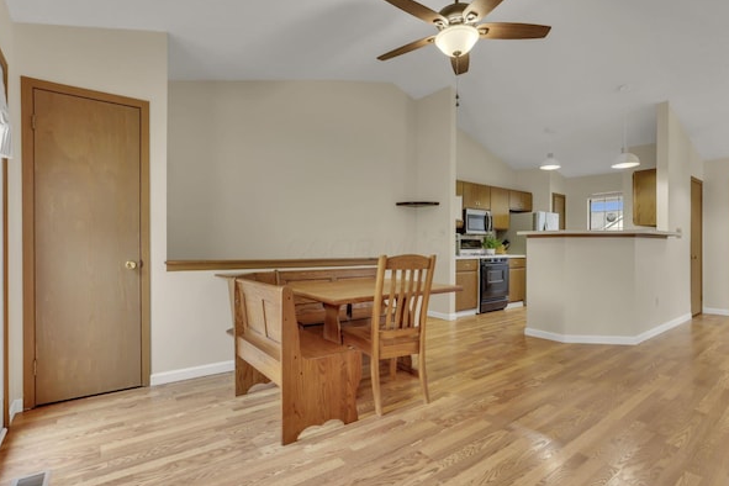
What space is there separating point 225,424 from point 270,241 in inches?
105

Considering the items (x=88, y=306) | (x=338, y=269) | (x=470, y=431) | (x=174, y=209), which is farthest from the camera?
(x=174, y=209)

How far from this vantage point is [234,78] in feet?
14.1

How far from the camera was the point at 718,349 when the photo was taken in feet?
12.1

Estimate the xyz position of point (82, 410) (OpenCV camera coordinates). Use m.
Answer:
(-1.77, 1.05, 2.34)

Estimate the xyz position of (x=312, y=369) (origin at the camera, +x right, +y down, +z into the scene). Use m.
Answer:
(-0.28, 0.69, 2.05)

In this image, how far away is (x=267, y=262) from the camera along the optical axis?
10.1 ft

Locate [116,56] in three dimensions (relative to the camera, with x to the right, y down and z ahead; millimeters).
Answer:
(-1736, -1306, 2652)

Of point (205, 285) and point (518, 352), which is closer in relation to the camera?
point (205, 285)

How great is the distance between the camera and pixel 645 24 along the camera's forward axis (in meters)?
3.28

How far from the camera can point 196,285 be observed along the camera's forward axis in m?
2.90

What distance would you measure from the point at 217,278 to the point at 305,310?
73 centimetres

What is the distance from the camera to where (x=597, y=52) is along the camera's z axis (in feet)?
12.4

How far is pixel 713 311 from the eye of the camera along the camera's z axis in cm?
564

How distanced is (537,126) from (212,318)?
5150 mm

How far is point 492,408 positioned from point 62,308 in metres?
2.84

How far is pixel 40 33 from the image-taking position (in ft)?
7.89

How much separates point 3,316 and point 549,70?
204 inches

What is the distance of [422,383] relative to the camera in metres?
2.43

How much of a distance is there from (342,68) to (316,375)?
143 inches

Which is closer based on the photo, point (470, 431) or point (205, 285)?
point (470, 431)

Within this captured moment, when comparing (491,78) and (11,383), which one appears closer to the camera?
(11,383)

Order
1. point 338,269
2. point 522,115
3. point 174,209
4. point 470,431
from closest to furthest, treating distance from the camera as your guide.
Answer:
point 470,431, point 338,269, point 174,209, point 522,115
